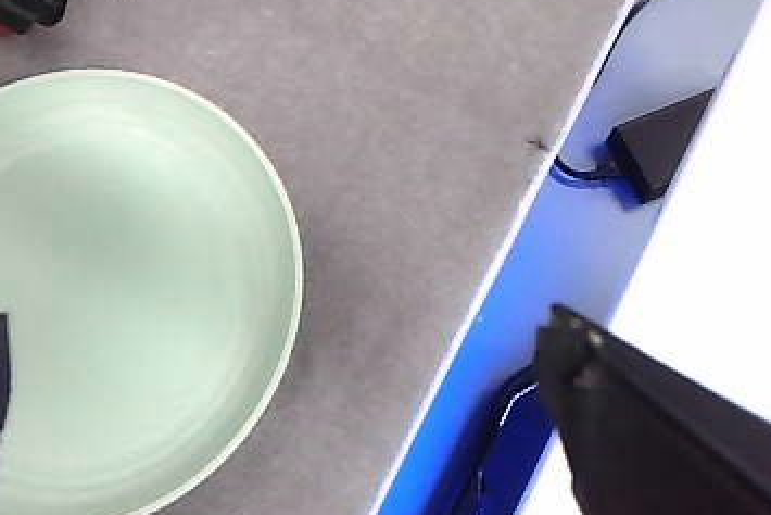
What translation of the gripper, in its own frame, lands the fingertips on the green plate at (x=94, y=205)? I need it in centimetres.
8.4cm to the left, 11.4cm down, 29.9cm forward
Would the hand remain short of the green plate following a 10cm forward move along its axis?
yes
